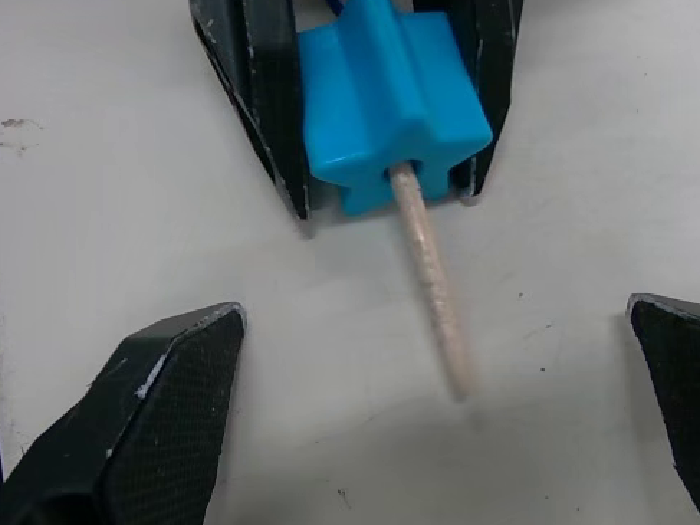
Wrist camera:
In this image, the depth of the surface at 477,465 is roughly 9.8 cm.
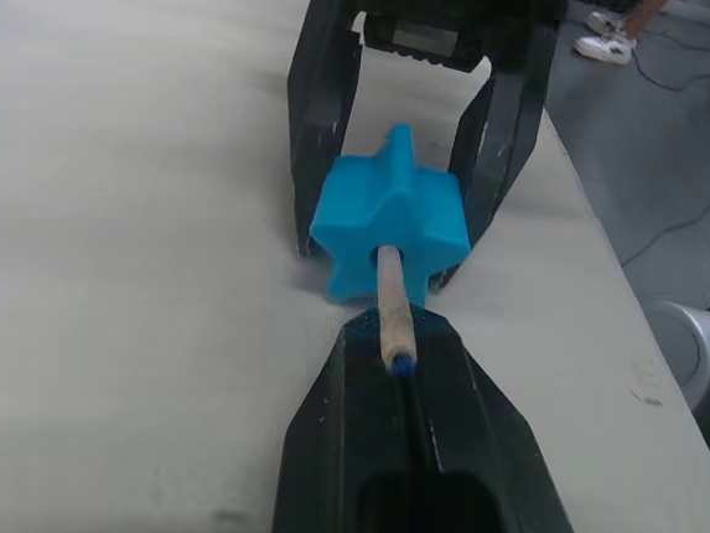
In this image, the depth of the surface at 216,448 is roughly 9.0 cm.
